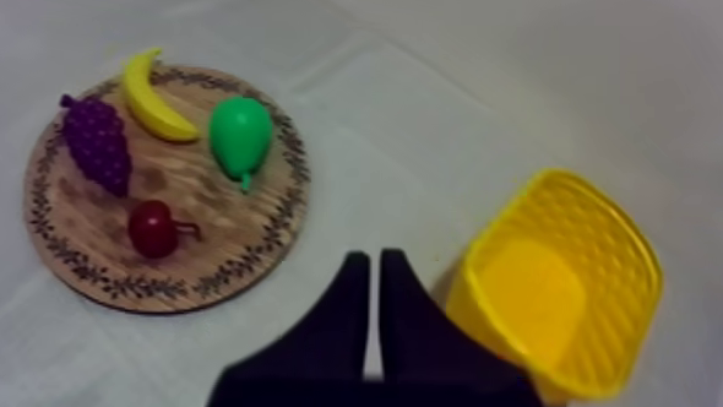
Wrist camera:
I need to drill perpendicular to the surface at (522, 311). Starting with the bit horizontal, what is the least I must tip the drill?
~88°
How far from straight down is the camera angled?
~36°
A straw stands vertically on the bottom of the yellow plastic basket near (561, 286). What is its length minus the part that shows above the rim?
~10.5cm
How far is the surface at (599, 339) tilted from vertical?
~16°
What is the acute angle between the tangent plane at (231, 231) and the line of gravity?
~80°
